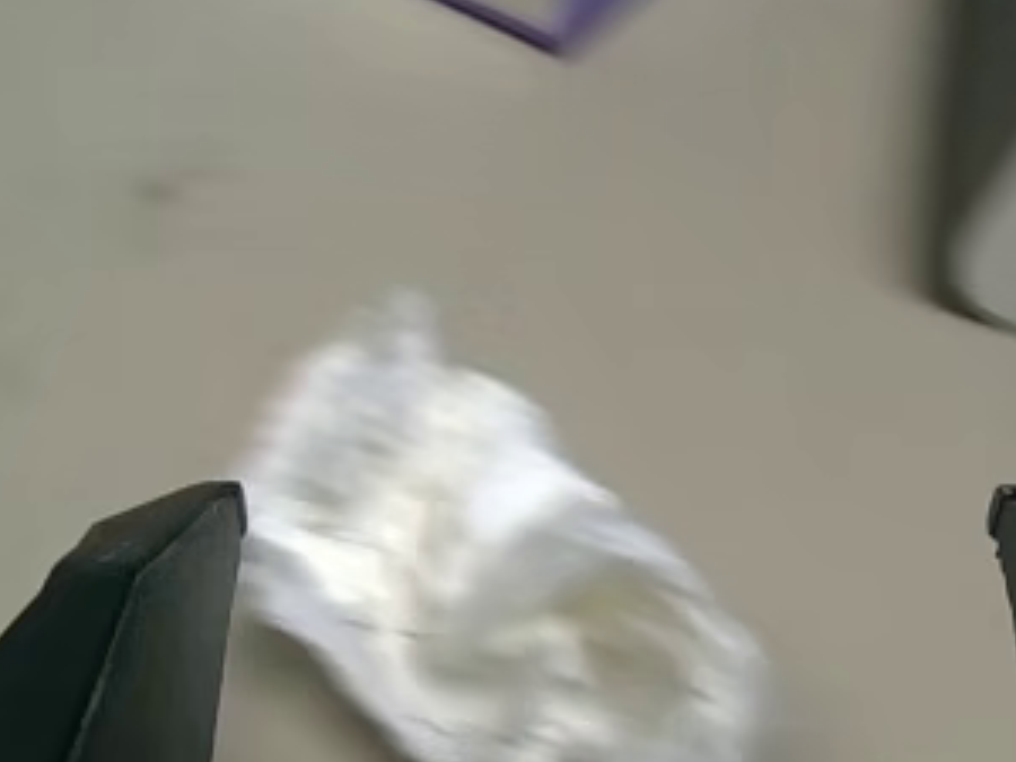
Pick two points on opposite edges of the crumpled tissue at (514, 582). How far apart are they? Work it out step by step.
Real size ≈ 4.3 cm
Edges: (378, 725), (602, 490)
Size in the image = sqrt((602 - 378)^2 + (725 - 490)^2) = 325 px
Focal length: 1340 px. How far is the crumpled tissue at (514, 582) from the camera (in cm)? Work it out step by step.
Depth = focal length * real size / size in the image = 1340 * 4.3 / 325 = 17.7 cm
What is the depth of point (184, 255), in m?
0.24
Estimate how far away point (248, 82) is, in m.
0.27
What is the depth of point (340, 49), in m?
0.28
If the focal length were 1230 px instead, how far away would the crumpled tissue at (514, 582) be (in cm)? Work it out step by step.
Depth = focal length * real size / size in the image = 1230 * 4.3 / 325 = 16.3 cm
